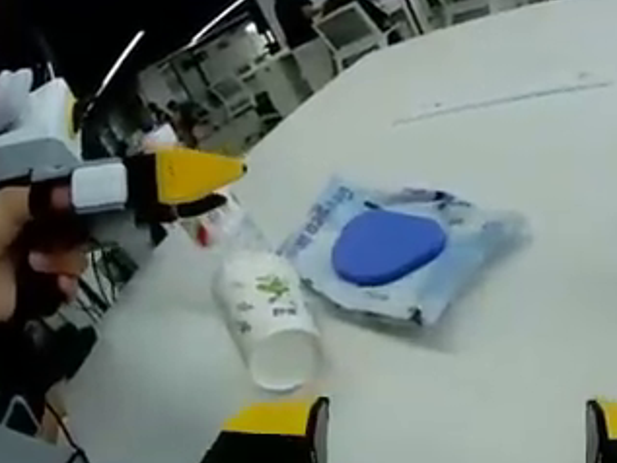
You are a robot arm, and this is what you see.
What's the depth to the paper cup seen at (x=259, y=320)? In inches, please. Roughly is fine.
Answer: 10 in.
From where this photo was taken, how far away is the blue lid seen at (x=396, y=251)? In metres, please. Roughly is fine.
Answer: 0.30 m.
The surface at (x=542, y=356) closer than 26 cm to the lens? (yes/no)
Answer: Yes.
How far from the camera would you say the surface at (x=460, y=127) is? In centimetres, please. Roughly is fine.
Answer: 43 cm.
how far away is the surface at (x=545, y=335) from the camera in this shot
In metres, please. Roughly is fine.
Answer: 0.18 m.
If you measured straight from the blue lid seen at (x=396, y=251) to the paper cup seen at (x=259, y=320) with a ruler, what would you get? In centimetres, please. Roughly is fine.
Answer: 12 cm.
